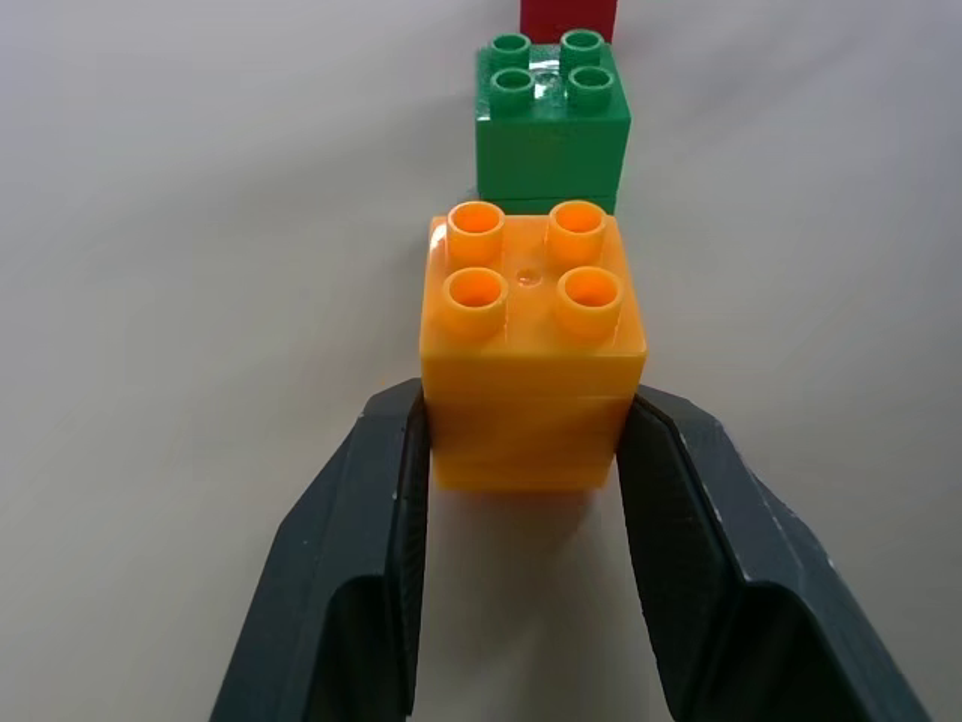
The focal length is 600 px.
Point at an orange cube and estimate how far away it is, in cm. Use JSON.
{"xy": [532, 331], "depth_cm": 8.4}
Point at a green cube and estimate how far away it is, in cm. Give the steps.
Position in the image: (552, 116)
Edge pixels: (475, 115), (630, 119)
Apparent span = √((630 - 475)² + (119 - 115)²) = 155 px
Actual span ≈ 3.2 cm
Depth = focal length · actual span / apparent span = 600 · 3.2 / 155 = 12.4 cm
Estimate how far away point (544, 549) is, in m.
0.095
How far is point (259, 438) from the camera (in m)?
0.118
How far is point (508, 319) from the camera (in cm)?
8.5
